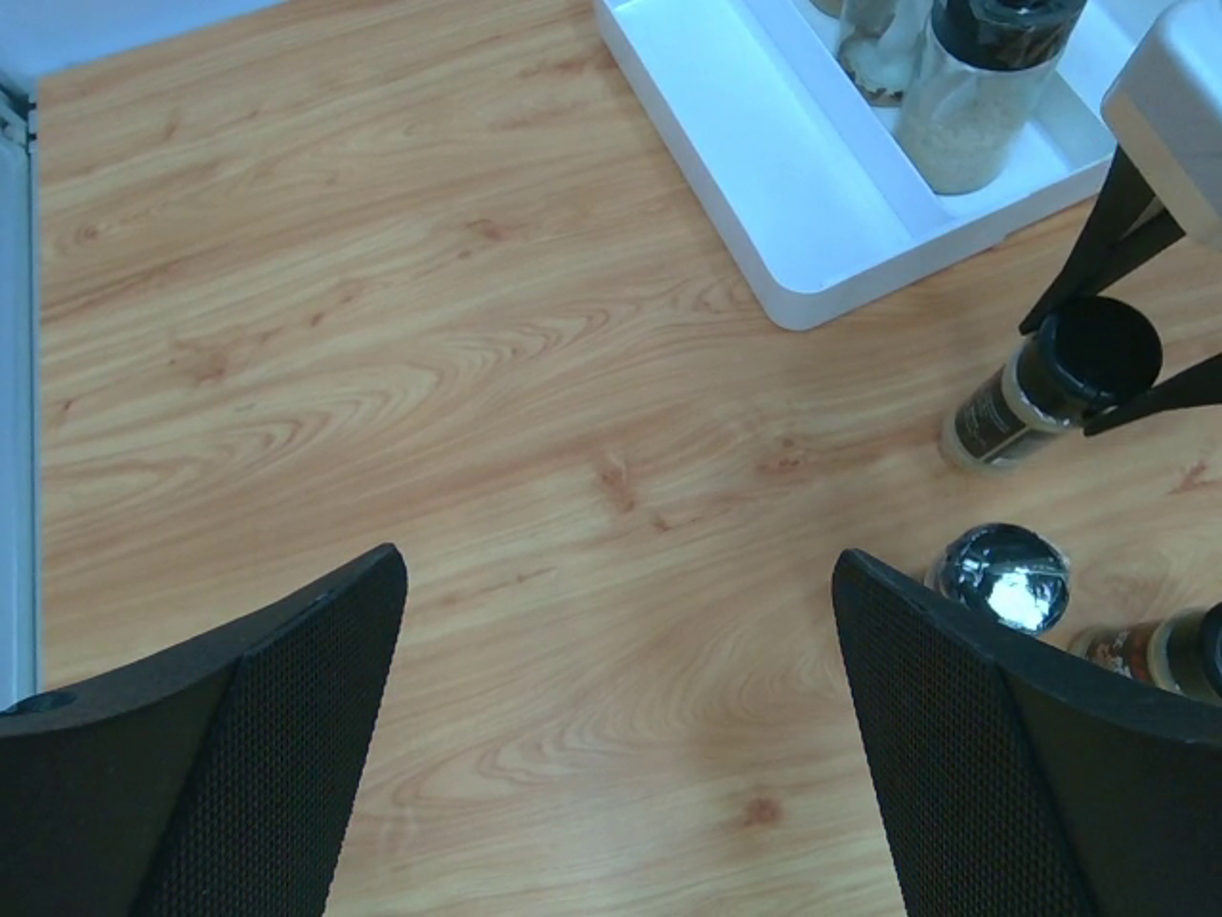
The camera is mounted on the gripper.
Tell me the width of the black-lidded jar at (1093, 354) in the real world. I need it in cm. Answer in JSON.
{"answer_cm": 3.6}
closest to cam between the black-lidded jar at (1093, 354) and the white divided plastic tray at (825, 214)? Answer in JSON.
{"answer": "black-lidded jar"}
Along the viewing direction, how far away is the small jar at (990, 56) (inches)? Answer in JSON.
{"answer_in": 13.0}
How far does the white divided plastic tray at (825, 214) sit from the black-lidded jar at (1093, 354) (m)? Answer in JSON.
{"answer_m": 0.203}
